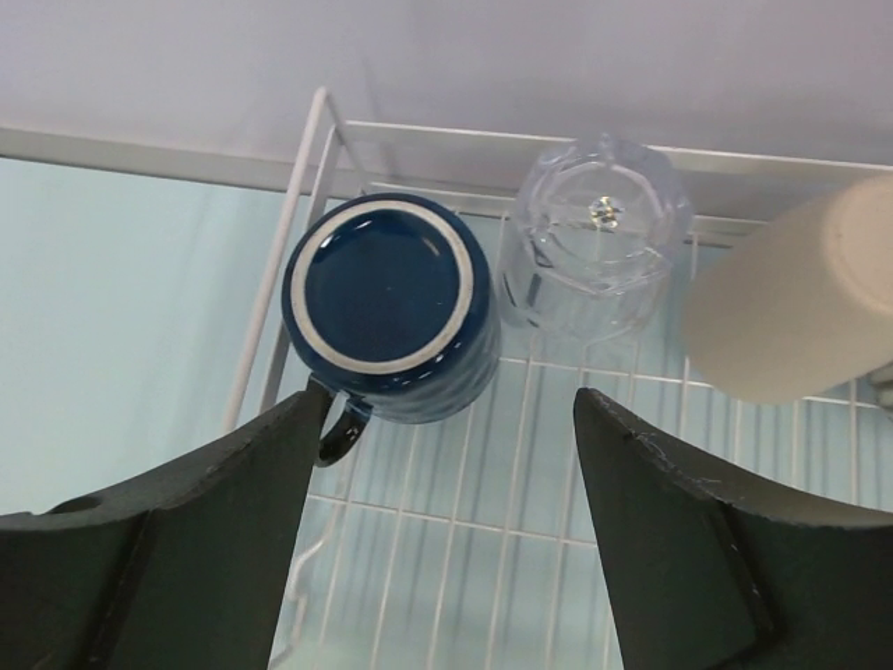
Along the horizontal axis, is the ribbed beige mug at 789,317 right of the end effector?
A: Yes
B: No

A

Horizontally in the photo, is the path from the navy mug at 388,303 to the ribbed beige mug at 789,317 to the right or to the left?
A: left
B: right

B

